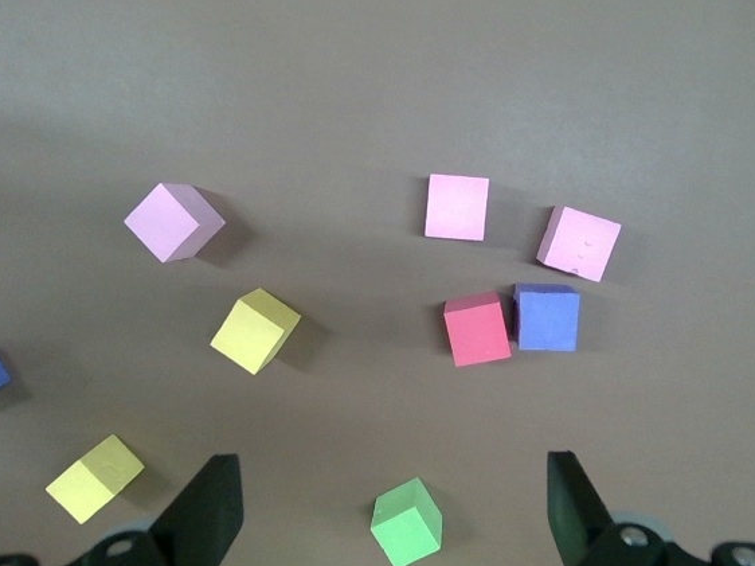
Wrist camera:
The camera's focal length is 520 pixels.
**Question:** After mirroring the image left-to-right, would the yellow block at <258, 324> sit to the right or left of the pink block at <578, 244>?
**Answer:** right

**Question:** If the gripper were lined up over the pink block at <578, 244> but meant to reach the yellow block at <258, 324>, which way should it shift in the image, left or right?
**Answer:** left

